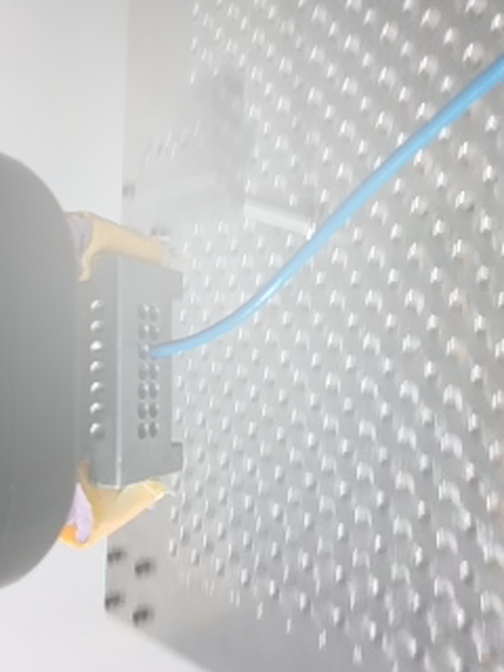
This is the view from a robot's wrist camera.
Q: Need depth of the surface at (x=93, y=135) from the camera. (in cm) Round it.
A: 45
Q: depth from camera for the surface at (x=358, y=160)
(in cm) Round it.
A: 30
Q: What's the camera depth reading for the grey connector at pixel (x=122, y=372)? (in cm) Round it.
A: 11
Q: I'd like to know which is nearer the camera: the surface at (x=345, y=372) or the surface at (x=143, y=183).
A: surface at (x=345, y=372)
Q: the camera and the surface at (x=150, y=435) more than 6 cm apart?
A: Yes
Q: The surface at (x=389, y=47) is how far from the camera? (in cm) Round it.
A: 29
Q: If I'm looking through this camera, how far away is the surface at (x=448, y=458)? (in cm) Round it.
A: 26
